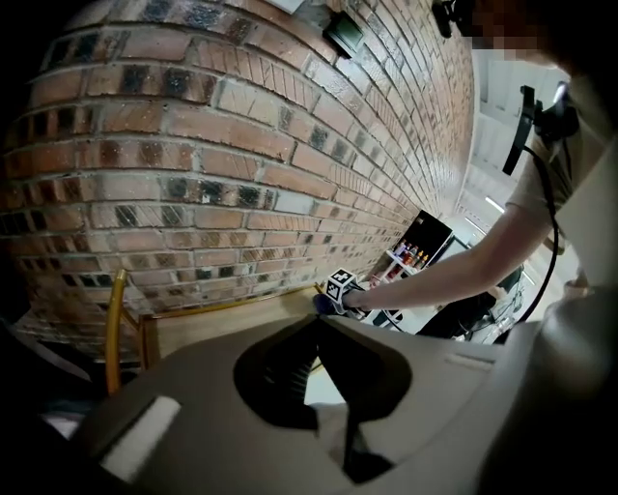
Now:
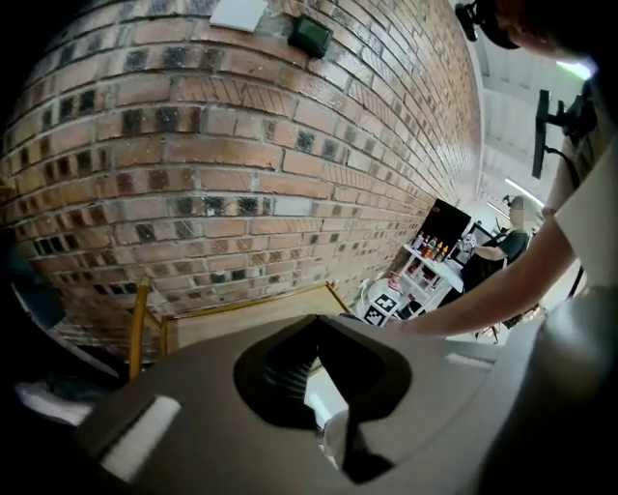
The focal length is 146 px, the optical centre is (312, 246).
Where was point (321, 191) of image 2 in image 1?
[323, 191]
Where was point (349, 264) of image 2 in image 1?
[336, 266]
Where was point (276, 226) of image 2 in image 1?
[274, 222]
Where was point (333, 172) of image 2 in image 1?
[338, 173]
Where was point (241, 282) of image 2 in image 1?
[228, 280]
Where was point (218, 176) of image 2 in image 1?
[222, 159]
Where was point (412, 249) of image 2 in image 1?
[394, 256]
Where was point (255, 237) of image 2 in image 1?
[250, 232]
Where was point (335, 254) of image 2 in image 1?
[325, 256]
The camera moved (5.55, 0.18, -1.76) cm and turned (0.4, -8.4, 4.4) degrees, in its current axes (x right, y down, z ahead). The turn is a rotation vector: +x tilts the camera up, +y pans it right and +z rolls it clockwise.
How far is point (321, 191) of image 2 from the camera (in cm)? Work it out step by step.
Match in image 1: (323, 191)
Lens distortion: small
Corrected for the turn = (323, 191) rotated by (-0.4, 8.4, -4.4) degrees = (341, 190)
Disparity in x = 341 - 321 = 20 px
Pixels from centre = 341 - 312 = 29 px
Depth = (focal length * move right - pixels from centre * move ahead) / disparity = (146 * 5.55 - 29 * (-1.76)) / 20 = (810.3 - (-51.04)) / 20 = 861.34 / 20 = 43.1 cm
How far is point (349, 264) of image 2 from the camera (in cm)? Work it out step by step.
Match in image 1: (336, 266)
Lens distortion: small
Corrected for the turn = (336, 266) rotated by (-0.4, 8.4, -4.4) degrees = (360, 265)
Disparity in x = 360 - 349 = 11 px
Pixels from centre = 360 - 312 = 48 px
Depth = (focal length * move right - pixels from centre * move ahead) / disparity = (146 * 5.55 - 48 * (-1.76)) / 11 = (810.3 - (-84.48)) / 11 = 894.78 / 11 = 81.3 cm
